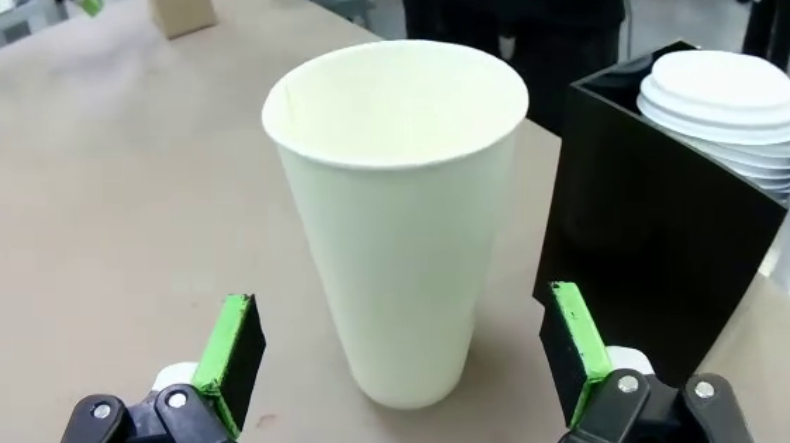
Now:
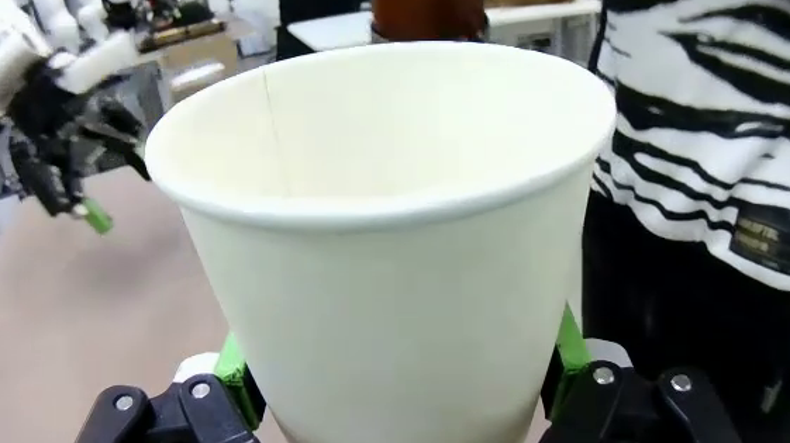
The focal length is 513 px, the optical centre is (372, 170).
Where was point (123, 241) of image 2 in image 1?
[89, 51]
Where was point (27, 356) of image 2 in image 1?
[27, 121]
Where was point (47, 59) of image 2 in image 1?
out of view
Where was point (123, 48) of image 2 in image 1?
out of view
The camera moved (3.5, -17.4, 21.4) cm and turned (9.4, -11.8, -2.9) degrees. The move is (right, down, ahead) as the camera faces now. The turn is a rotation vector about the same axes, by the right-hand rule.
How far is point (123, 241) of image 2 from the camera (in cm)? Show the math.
Same point in image 1: (89, 51)
Lens distortion: too large to triangulate
Estimated depth ~ 60.9 cm
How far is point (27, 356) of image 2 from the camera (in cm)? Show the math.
Same point in image 1: (27, 121)
Lens distortion: too large to triangulate
Estimated depth ~ 41.3 cm
